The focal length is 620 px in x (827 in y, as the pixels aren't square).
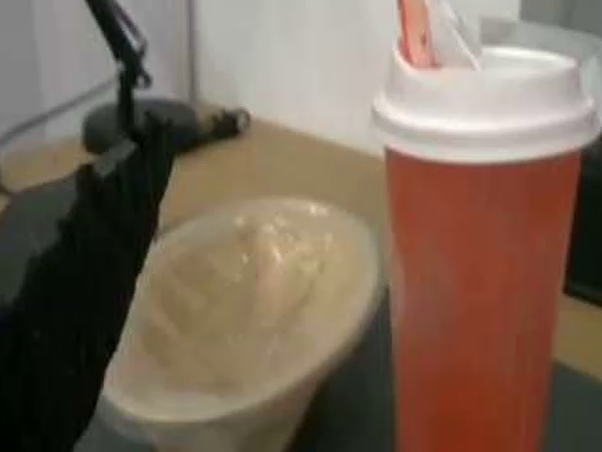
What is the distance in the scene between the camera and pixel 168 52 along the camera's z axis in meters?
1.00

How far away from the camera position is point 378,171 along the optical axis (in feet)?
2.47

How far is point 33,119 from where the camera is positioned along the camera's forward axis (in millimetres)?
1254

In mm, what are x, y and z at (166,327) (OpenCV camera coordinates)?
(-80, 45, 392)

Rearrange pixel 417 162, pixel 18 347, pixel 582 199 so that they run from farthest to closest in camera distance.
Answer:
1. pixel 582 199
2. pixel 417 162
3. pixel 18 347

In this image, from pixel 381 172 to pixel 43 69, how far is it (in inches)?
31.19

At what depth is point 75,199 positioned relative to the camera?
0.314ft

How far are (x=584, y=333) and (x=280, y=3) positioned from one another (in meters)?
0.55

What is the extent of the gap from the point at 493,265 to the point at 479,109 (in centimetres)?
4.2

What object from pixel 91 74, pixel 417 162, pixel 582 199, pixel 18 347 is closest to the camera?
pixel 18 347

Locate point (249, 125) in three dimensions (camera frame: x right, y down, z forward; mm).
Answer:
(-70, -106, 876)

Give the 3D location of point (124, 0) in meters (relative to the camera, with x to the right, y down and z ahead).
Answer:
(-0.290, -0.281, 1.038)

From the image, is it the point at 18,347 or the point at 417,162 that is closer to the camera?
the point at 18,347

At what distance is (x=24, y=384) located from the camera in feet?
0.27

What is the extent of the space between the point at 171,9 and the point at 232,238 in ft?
1.98

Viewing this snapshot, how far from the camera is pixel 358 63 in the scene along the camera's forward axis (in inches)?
31.21

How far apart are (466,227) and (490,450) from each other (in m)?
0.07

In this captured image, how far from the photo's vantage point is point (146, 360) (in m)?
0.35

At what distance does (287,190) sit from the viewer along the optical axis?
2.273 ft

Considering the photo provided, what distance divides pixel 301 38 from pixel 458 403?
660 millimetres

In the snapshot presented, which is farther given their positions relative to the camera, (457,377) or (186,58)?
(186,58)

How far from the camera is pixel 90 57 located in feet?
3.73

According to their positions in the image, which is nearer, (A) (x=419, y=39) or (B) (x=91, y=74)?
(A) (x=419, y=39)
